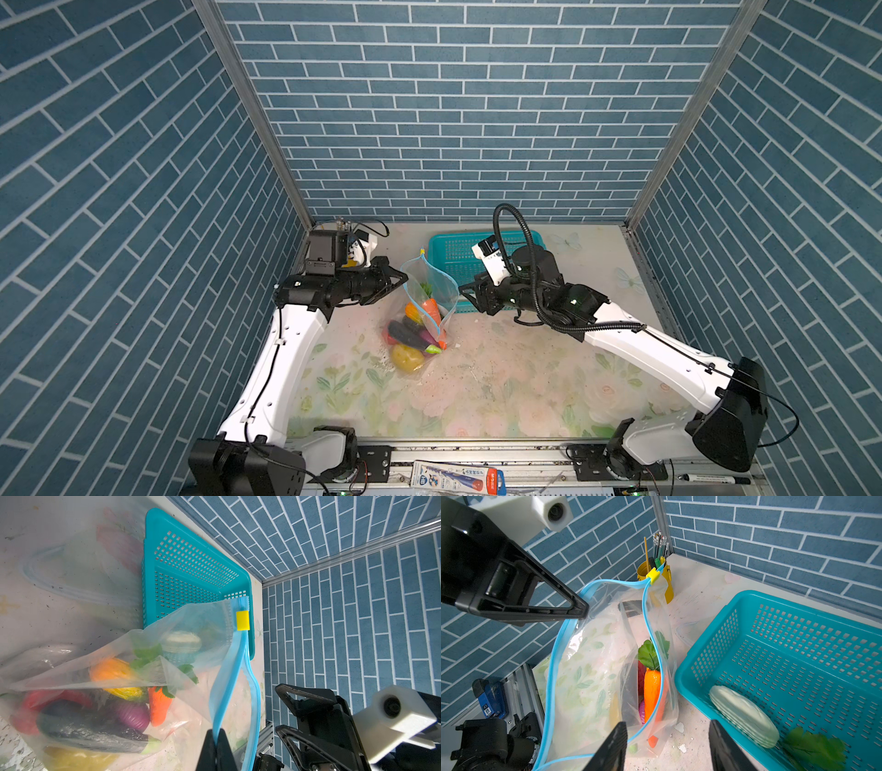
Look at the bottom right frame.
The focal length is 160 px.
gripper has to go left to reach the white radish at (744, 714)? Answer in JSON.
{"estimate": false}
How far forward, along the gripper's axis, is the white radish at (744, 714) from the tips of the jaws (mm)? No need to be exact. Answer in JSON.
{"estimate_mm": 128}
